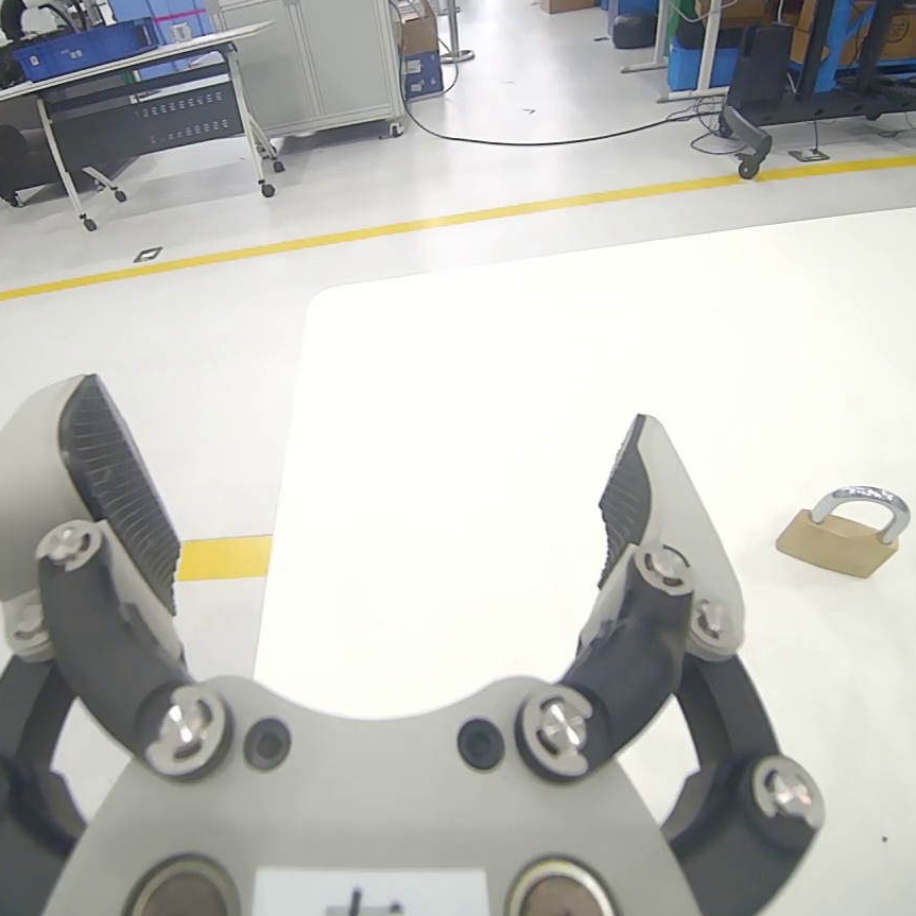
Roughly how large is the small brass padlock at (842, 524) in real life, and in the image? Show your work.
True size: about 4.6 cm
Endpoints: (803, 510), (898, 545)
Size in pixels = sqrt((898 - 803)^2 + (545 - 510)^2) = 101 px
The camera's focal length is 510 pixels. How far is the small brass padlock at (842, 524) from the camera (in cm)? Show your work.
Depth = focal length * true size / size in pixels = 510 * 4.6 / 101 = 23.2 cm
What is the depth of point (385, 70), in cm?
282.6
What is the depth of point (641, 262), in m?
0.474
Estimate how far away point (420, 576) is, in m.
0.300
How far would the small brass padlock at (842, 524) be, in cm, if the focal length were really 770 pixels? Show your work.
Depth = focal length * true size / size in pixels = 770 * 4.6 / 101 = 35.1 cm
